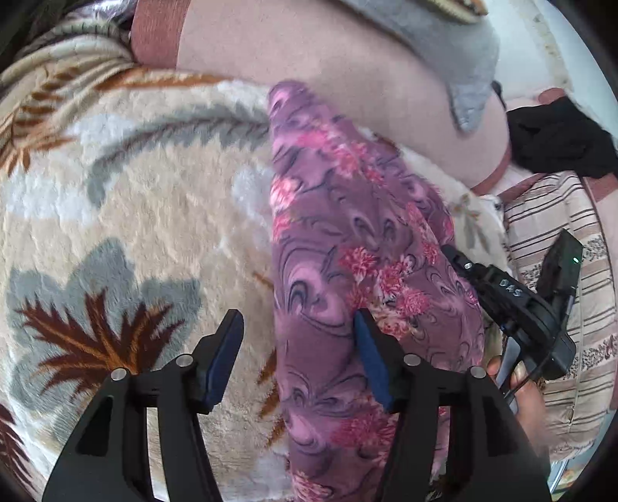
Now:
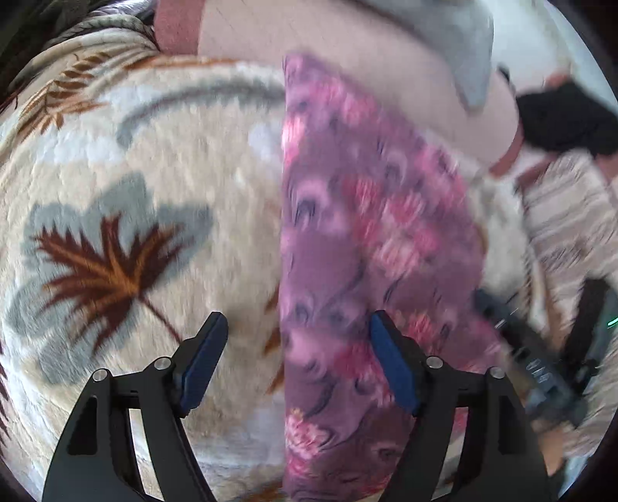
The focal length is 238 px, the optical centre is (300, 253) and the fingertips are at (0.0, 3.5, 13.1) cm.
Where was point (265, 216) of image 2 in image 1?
[254, 289]
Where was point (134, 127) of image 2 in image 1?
[105, 174]
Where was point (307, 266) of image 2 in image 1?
[302, 352]
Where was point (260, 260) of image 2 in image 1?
[252, 337]
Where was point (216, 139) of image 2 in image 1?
[197, 192]
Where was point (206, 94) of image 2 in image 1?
[184, 127]
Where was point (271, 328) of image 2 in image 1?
[266, 395]
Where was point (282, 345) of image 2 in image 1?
[279, 414]
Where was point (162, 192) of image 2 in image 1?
[143, 265]
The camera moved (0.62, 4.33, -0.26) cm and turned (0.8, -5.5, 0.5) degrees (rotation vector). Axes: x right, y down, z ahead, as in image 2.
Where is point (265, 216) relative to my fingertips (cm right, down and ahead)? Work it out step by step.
Match in image 1: (254, 289)
Lens distortion: small
Corrected for the turn = (254, 289) rotated by (-0.8, 5.5, -0.5) degrees = (278, 292)
Shift in y = 292 - 216 = 76 px
Pixels from centre = 292 - 253 = 39 px
Depth = (focal length × move down - pixels from centre × move ahead) / shift = (238 × 4.33 - 39 × (-0.26)) / 76 = (1030.54 - (-10.14)) / 76 = 1040.68 / 76 = 13.7 cm
Right of the camera = (x - centre x) × depth / focal length = (265 - 300) × 13.7 / 238 = -2.0 cm
Down from the camera = (y - centre y) × depth / focal length = (216 - 253) × 13.7 / 238 = -2.1 cm
Offset = (right, down, depth) - fingertips = (-2.0, -2.1, 13.7) - (0.0, 3.5, 13.1) = (-2.0, -5.6, 0.6) cm
Between the fingers? no
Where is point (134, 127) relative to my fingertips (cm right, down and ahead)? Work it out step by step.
Match in image 1: (105, 174)
Lens distortion: too large to triangulate
Depth ≈ 12.0 cm
Right of the camera ≈ -11.8 cm
Down from the camera ≈ -8.9 cm
Offset = (right, down, depth) - fingertips = (-11.8, -8.9, 12.0) - (0.0, 3.5, 13.1) = (-11.8, -12.4, -1.1) cm
Between the fingers? no
